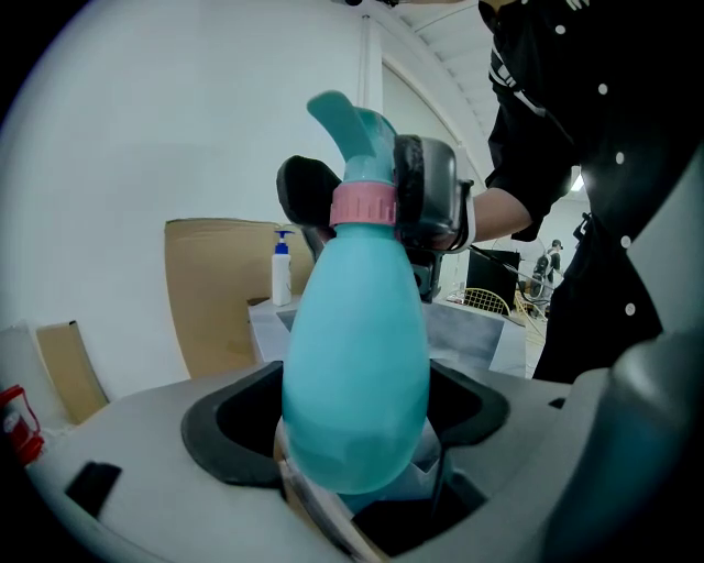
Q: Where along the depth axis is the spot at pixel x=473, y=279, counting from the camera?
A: That's 1149 millimetres.
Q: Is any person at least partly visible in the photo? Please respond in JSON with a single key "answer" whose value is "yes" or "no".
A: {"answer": "yes"}
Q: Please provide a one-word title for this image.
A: Bottle
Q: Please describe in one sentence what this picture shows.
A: A teal spray bottle with a pink collar is held up in front of the camera in a white-walled room, with a person in dark clothing standing to the right and cardboard and a white pump bottle in the background.
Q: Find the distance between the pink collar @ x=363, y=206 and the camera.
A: I'd say 73 millimetres.
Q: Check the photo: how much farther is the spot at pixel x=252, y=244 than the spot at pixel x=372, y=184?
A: The gap is 317 millimetres.
